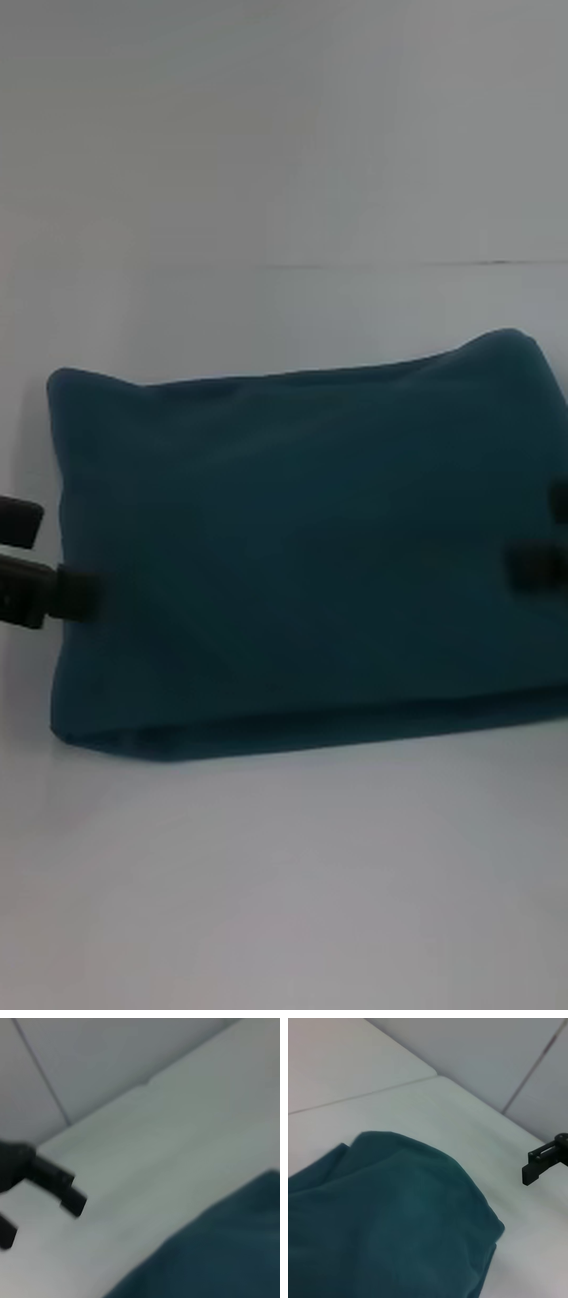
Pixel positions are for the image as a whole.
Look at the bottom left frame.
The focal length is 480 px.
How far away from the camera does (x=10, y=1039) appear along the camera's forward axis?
80.4 centimetres

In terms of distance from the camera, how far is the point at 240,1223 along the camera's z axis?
464 millimetres

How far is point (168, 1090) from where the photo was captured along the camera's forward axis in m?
0.822

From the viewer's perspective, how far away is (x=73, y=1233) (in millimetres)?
575

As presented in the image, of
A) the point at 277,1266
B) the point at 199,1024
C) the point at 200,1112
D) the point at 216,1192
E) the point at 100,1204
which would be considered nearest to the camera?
the point at 277,1266

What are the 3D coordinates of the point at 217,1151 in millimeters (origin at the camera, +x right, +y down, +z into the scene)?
(95, -8, 591)

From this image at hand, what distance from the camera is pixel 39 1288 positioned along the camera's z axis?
512mm

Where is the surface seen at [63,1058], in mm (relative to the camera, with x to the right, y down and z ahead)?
(-138, -178, 853)

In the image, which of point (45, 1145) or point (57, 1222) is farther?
point (45, 1145)

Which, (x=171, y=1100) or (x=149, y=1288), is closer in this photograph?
(x=149, y=1288)

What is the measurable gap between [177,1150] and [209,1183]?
4.13 inches

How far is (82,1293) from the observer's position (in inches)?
18.85

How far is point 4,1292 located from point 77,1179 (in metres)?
0.206

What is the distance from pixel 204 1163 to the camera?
1.906 feet

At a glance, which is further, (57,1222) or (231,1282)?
(57,1222)

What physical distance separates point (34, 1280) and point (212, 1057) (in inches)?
20.56

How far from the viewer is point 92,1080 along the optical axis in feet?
2.915

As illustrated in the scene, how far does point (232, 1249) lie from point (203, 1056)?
1.711 ft

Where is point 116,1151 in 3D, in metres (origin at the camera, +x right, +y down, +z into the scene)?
(-0.035, -0.009, 0.712)

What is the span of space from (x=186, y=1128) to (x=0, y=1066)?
1.147ft

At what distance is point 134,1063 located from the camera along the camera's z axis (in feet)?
3.004

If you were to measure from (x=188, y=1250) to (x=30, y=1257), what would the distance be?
0.683ft

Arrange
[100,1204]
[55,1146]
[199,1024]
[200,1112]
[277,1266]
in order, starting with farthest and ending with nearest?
[199,1024] > [55,1146] > [200,1112] > [100,1204] > [277,1266]
